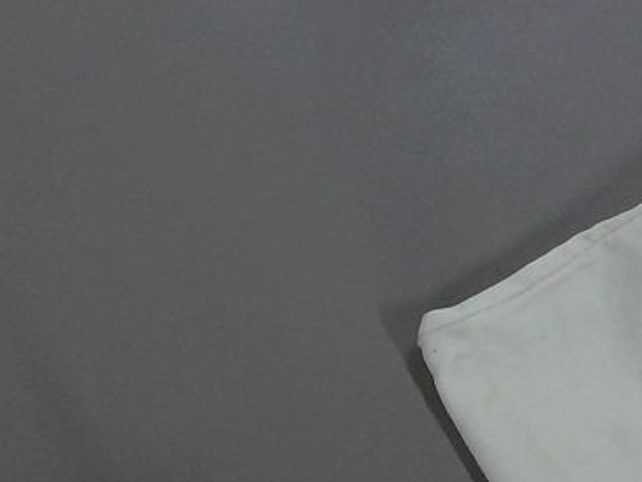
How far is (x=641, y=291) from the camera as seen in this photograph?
0.276 m

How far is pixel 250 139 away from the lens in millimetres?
285

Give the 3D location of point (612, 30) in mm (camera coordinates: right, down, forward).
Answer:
(110, -79, 306)

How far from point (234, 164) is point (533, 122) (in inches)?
4.23

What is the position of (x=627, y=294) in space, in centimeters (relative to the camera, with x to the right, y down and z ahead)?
(10.5, 1.8, 27.6)

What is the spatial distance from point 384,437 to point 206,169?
10.7 centimetres

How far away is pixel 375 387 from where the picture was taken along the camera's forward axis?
261mm

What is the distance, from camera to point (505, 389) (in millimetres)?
262

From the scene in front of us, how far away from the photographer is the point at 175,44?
293 mm

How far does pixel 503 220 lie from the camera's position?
281mm

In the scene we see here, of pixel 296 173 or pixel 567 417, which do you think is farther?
pixel 296 173

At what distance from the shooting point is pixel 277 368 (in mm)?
262

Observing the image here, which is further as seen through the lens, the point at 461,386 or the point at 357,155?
the point at 357,155

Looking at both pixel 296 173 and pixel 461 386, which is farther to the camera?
pixel 296 173

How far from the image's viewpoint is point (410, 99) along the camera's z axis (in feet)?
0.960

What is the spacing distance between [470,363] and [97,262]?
4.93 inches

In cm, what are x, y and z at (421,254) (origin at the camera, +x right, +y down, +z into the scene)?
(3.4, 0.4, 27.6)

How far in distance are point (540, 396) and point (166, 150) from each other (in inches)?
5.89

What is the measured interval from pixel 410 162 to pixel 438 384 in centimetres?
7.8

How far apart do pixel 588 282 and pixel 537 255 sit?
19 mm

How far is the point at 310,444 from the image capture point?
0.255 meters
